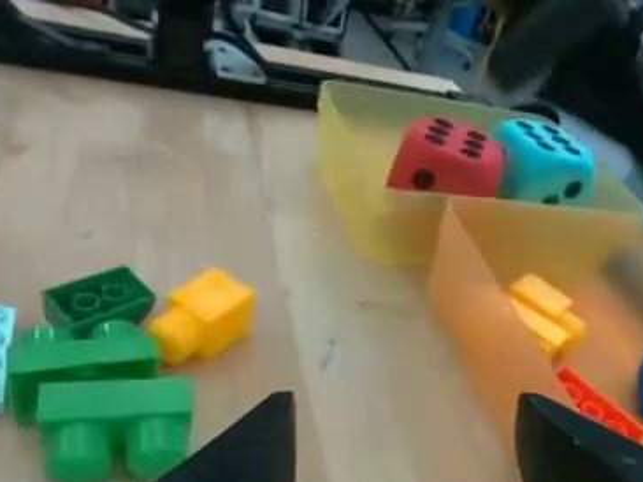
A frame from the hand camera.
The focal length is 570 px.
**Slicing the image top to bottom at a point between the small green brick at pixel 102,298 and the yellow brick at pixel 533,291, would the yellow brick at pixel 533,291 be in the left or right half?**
right

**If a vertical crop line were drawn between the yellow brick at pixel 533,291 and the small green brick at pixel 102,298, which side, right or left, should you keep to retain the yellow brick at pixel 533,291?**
right

